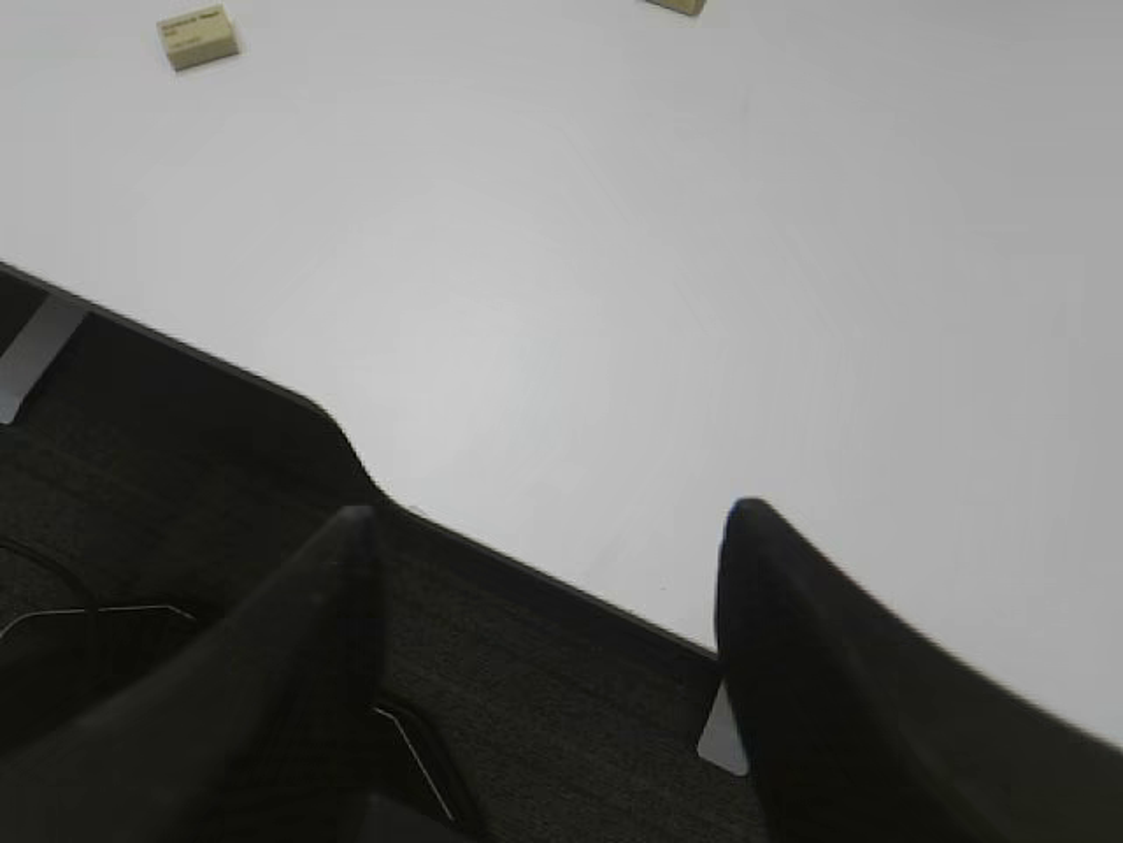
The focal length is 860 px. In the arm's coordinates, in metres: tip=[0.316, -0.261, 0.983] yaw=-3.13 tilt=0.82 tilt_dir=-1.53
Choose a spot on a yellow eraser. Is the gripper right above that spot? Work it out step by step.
Yellow eraser: pixel (200, 36)
Where the gripper would land: (564, 724)
Offset right in the picture ≈ -0.164 m
Offset up in the picture ≈ 0.285 m
Picture right, in the arm's axes = (cos(yaw), sin(yaw)) = (cos(-3.13), sin(-3.13)) = (-1.000, -0.012)
Picture up, in the arm's axes = (-sin(yaw), cos(yaw)) = (0.012, -1.000)
Move = offset right × picture right + offset up × picture up = -0.164 × (-1.000, -0.012) + 0.285 × (0.012, -1.000) = (0.167, -0.283) m
Goal = tip + move = (0.316, -0.261) + (0.167, -0.283) = (0.483, -0.544) m
Length of the move = √(0.167² + (-0.283)²) = 0.329 m
Lined up (within 0.02 m)? 0.329 ≥ 0.02, so no
